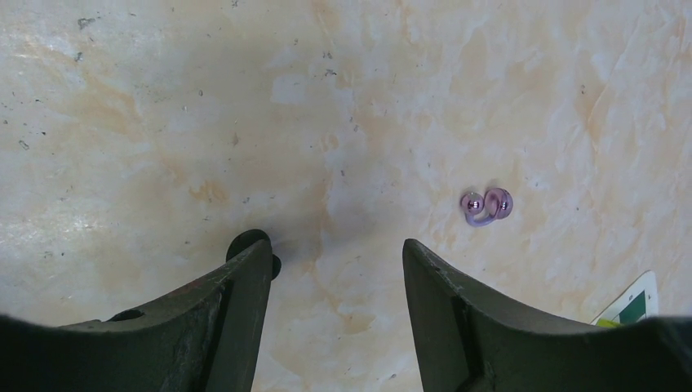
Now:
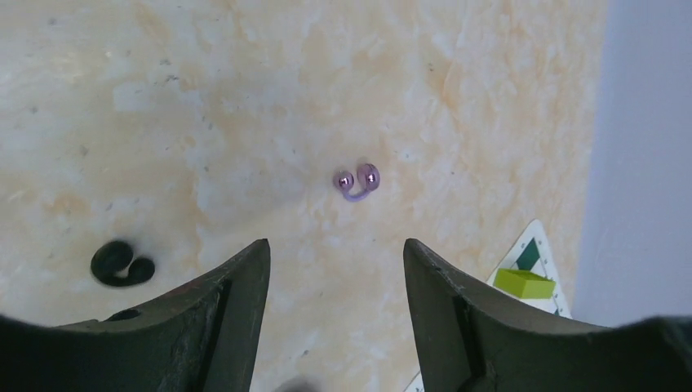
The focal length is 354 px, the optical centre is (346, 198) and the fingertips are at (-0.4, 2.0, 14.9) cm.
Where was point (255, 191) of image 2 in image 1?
[384, 202]
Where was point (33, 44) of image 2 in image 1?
[214, 24]
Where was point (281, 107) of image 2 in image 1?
[427, 116]
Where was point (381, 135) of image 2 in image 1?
[517, 158]
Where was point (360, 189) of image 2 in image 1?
[484, 213]
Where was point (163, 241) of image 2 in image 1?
[287, 242]
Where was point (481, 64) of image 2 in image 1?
[635, 91]
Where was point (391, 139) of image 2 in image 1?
[525, 163]
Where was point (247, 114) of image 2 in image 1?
[393, 119]
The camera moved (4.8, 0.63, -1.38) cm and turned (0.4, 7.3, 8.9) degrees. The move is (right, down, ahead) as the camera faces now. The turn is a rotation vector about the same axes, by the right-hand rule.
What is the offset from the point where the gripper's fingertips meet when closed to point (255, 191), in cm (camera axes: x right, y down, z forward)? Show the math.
Match in image 1: (384, 202)
Lens distortion: small
With the camera's turn undone = (384, 202) rotated by (-0.4, -7.3, -8.9) degrees = (339, 202)
Shift in x = 339 - 255 = 84 px
Pixels from centre = 339 - 346 = -7 px
Depth = (focal length * move right - pixels from centre * move ahead) / shift = (354 * 4.8 - (-7) * (-1.38)) / 84 = (1699.2 - 9.66) / 84 = 1689.54 / 84 = 20.1 cm
Right of the camera = (x - centre x) * depth / focal length = (255 - 346) * 20.1 / 354 = -5.2 cm
Down from the camera = (y - centre y) * depth / focal length = (191 - 198) * 20.1 / 354 = -0.4 cm
Offset = (right, down, depth) - fingertips = (-5.2, -0.4, 20.1) - (-0.4, 2.0, 14.9) = (-4.8, -2.4, 5.2) cm
Would closing now pinch that exact spot? no
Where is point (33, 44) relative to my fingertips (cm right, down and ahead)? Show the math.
Match in image 1: (214, 24)
Lens distortion: small
With the camera's turn undone = (214, 24) rotated by (-0.4, -7.3, -8.9) degrees = (133, 44)
Shift in x = 133 - 33 = 100 px
Pixels from centre = 133 - 346 = -213 px
Depth = (focal length * move right - pixels from centre * move ahead) / shift = (354 * 4.8 - (-213) * (-1.38)) / 100 = (1699.2 - 293.94) / 100 = 1405.26 / 100 = 14.1 cm
Right of the camera = (x - centre x) * depth / focal length = (33 - 346) * 14.1 / 354 = -12.5 cm
Down from the camera = (y - centre y) * depth / focal length = (44 - 198) * 14.1 / 354 = -6.1 cm
Offset = (right, down, depth) - fingertips = (-12.5, -6.1, 14.1) - (-0.4, 2.0, 14.9) = (-12.1, -8.1, -0.8) cm
Would closing now pinch that exact spot? no
